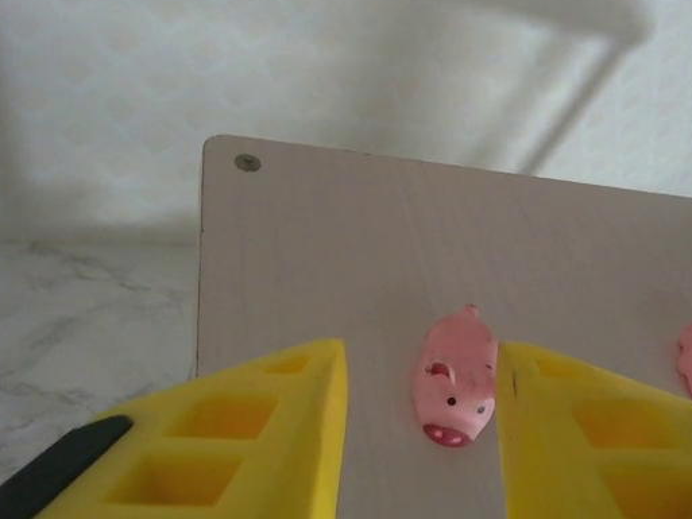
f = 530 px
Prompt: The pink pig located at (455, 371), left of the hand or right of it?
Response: right

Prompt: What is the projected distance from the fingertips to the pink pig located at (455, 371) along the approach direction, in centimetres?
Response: 6.3 centimetres

